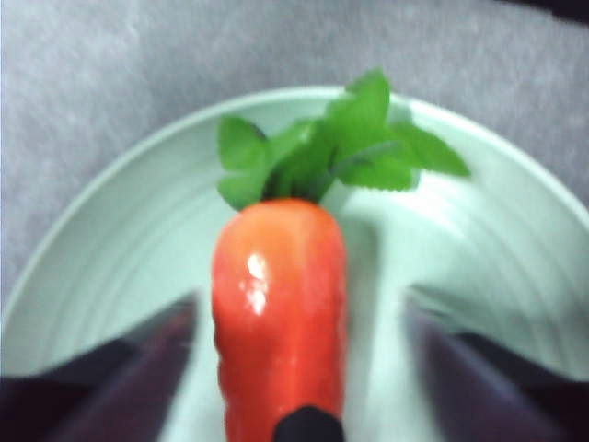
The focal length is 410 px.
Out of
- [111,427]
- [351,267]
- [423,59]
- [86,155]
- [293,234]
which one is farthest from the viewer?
[86,155]

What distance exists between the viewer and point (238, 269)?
11.1cm

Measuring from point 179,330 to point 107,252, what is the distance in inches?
3.18

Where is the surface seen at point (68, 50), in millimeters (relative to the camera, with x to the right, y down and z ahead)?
(-128, -93, 228)

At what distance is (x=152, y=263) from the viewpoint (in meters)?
0.168

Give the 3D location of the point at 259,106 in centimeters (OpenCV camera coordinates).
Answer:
(-1.6, -4.3, 15.8)

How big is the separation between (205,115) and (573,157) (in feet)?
0.472

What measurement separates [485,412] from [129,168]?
0.166 meters

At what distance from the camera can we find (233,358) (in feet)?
0.361

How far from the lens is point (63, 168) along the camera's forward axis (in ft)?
0.647

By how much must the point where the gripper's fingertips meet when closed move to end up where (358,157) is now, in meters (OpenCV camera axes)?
(0.019, -0.047, 0.005)

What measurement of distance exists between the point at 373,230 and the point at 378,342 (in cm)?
3.9

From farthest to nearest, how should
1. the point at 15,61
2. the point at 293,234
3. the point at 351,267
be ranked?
the point at 15,61
the point at 351,267
the point at 293,234

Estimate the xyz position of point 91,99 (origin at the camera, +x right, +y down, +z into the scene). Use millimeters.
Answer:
(-106, -60, 210)

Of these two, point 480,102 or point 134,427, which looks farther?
point 480,102

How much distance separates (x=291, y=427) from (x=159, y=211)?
0.110 meters

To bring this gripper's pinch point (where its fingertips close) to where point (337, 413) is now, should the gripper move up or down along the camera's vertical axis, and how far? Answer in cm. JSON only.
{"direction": "down", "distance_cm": 2.5}

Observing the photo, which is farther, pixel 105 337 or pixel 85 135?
pixel 85 135

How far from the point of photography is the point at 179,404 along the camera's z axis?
14.6 cm

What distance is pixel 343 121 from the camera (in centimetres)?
12.8

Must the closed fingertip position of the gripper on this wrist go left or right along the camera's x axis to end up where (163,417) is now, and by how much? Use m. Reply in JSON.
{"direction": "left", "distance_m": 0.036}

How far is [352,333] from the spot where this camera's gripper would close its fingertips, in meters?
0.023

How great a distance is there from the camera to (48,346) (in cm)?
16.5

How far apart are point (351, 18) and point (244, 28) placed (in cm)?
5.2

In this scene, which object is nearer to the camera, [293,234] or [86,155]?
[293,234]

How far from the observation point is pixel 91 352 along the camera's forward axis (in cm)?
9.0

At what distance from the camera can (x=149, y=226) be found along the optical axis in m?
0.175
